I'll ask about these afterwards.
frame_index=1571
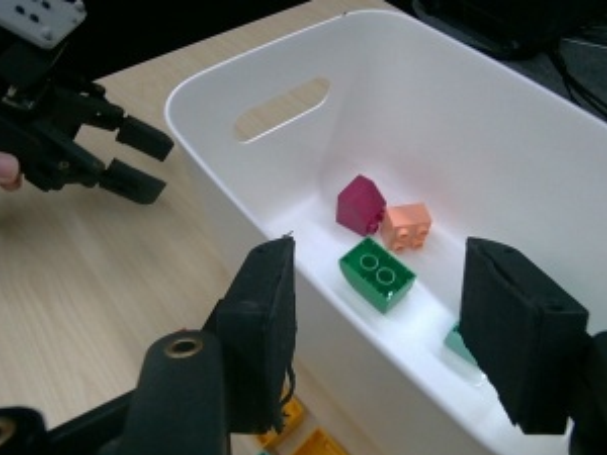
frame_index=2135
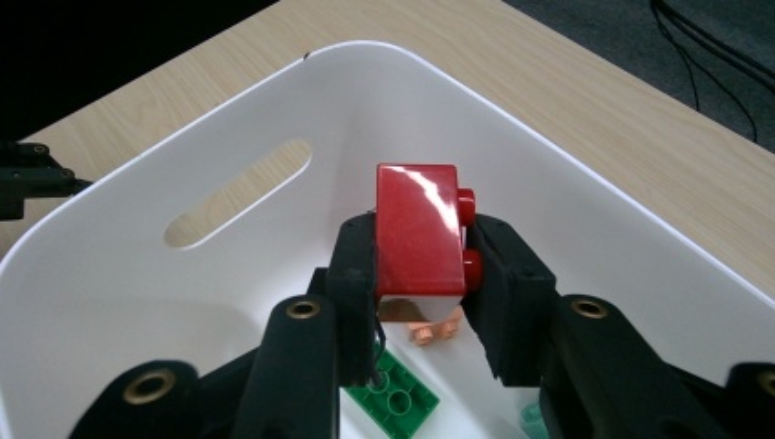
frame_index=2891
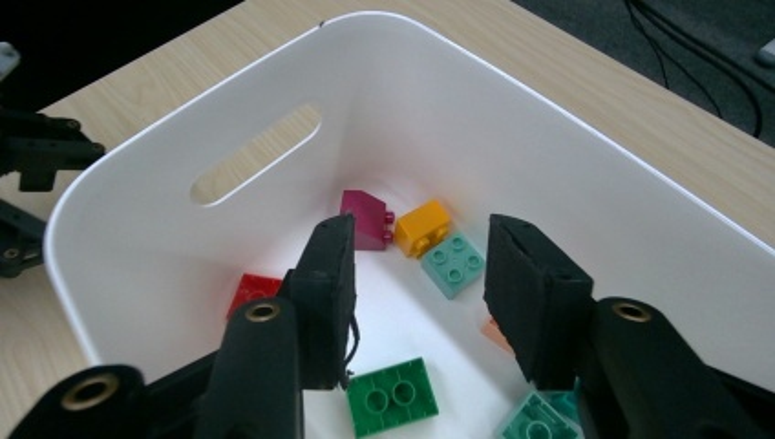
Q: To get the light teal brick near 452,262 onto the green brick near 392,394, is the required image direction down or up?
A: Down.
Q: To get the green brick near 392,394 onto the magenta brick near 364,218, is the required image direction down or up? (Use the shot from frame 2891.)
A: Up.
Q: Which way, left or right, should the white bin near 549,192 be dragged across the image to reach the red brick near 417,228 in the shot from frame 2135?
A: Left.
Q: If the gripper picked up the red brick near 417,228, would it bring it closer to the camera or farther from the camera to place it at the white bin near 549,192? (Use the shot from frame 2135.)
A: Farther.
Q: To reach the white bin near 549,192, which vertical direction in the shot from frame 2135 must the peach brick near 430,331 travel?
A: Up.
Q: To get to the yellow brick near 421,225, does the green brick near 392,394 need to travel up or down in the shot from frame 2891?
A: Up.
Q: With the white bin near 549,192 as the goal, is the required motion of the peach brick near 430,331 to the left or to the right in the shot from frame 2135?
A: Right.
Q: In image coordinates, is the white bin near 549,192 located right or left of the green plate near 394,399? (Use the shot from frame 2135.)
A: Right.
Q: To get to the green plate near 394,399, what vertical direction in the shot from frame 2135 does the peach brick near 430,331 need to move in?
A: Down.
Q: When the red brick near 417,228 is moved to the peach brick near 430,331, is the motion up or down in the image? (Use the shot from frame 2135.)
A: Down.
